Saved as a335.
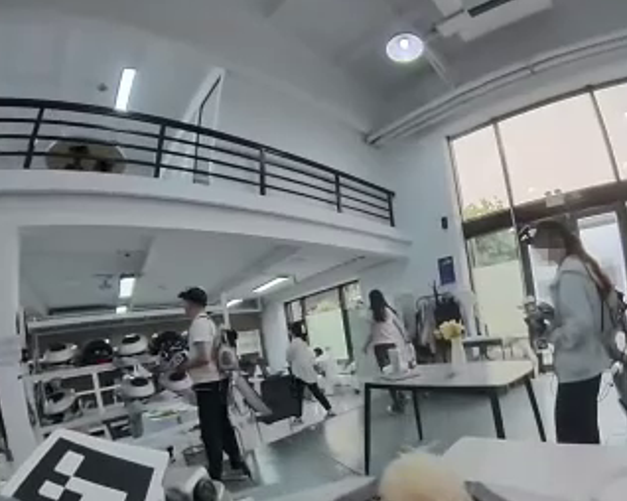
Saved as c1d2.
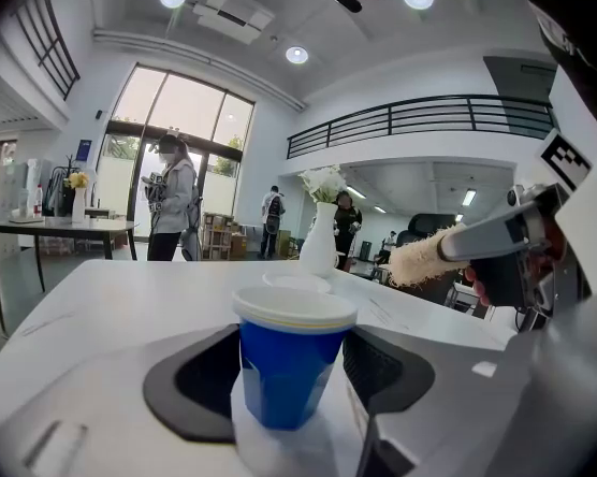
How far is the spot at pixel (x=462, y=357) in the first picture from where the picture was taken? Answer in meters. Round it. 1.6
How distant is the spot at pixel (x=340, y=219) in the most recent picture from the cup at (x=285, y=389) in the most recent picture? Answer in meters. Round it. 2.0
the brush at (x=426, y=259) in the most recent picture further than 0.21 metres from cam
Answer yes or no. No.
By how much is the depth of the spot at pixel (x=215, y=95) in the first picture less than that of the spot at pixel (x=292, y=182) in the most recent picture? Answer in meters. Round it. 0.8
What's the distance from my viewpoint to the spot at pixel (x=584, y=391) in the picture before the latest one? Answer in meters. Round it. 0.9
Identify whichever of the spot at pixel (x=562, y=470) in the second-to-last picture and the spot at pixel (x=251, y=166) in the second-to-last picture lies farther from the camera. spot at pixel (x=251, y=166) in the second-to-last picture
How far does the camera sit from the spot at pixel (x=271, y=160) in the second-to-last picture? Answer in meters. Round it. 4.5
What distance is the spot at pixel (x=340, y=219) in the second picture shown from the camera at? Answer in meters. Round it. 2.0
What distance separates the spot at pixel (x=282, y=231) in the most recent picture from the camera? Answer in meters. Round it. 4.7
